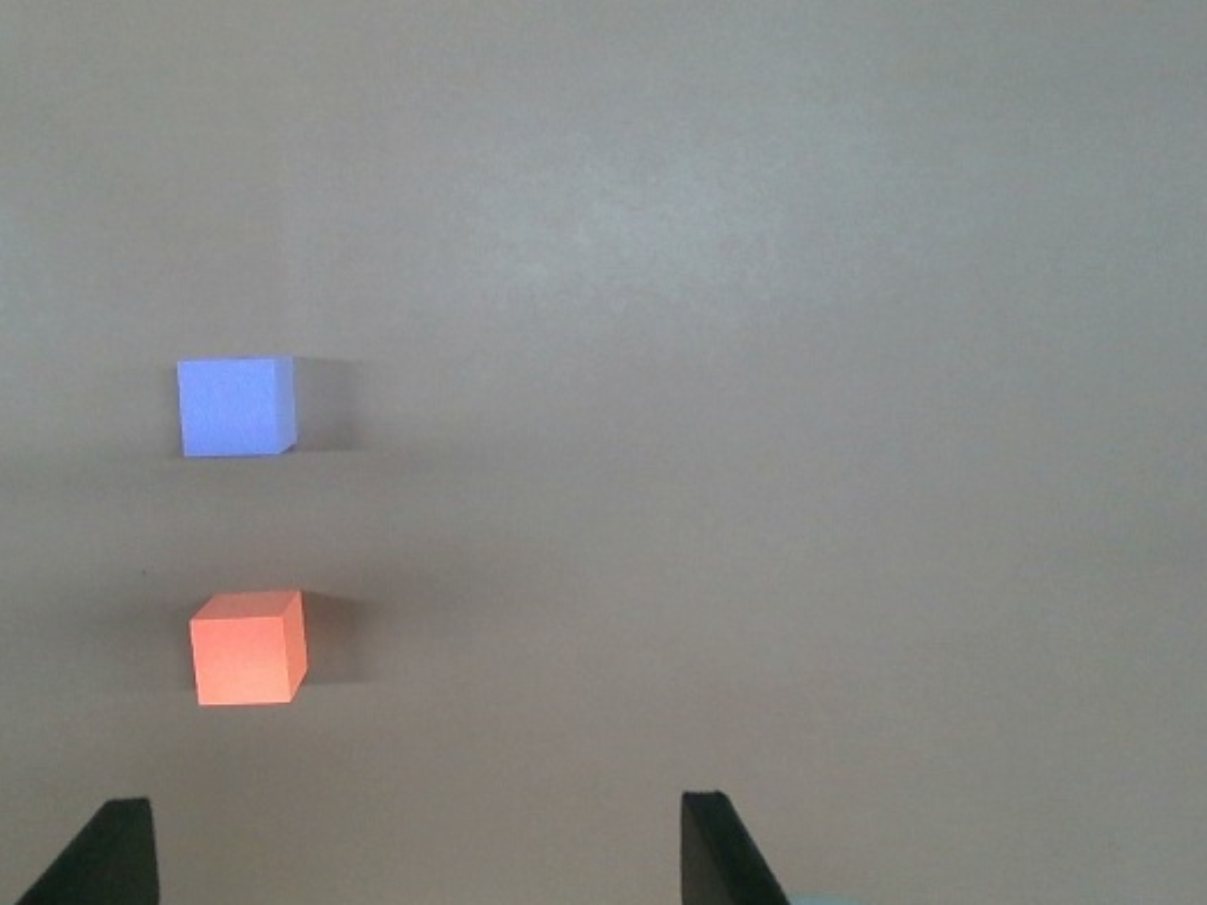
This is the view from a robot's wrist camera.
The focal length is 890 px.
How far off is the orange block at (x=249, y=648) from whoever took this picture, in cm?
58.3 centimetres
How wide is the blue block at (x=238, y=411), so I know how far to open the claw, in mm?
70 millimetres
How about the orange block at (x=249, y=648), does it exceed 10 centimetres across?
Nope
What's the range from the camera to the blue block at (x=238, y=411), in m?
0.555 metres
